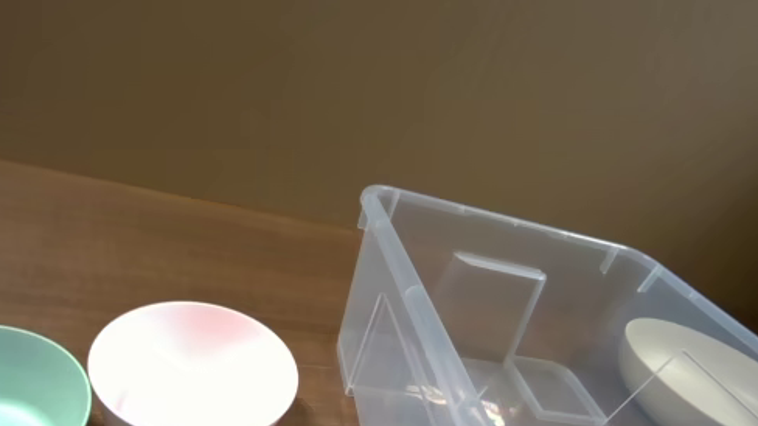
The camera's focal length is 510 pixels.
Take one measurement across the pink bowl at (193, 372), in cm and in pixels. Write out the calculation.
Actual span ≈ 11.3 cm
Edges: (89, 362), (290, 403)
Span in the image = √((290 − 89)² + (403 − 362)²) = 205 px
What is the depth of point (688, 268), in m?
0.771
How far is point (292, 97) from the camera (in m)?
0.552
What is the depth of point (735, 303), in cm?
82.8
